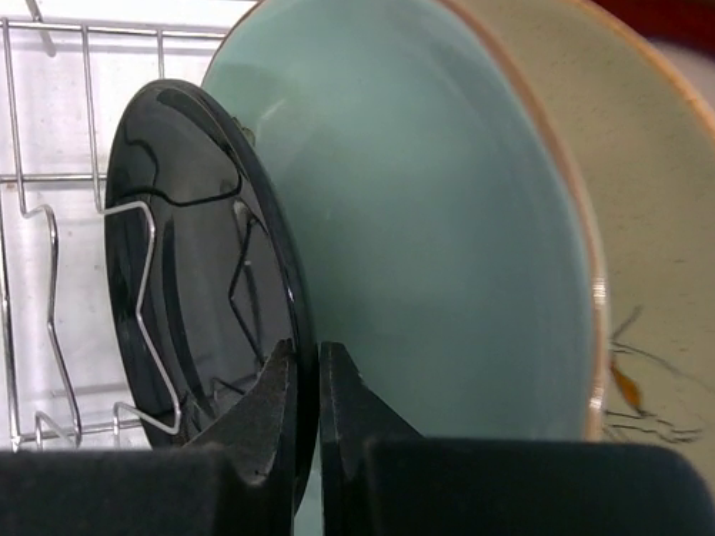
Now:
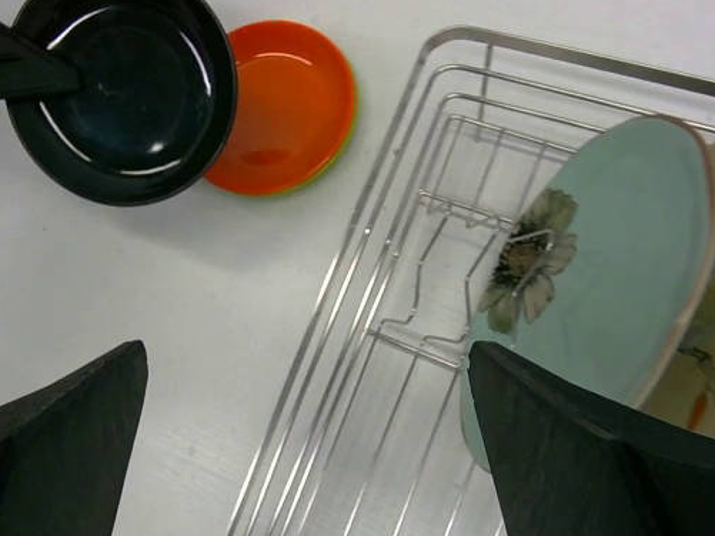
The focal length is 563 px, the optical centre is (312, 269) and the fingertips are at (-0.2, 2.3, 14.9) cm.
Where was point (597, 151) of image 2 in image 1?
[260, 34]
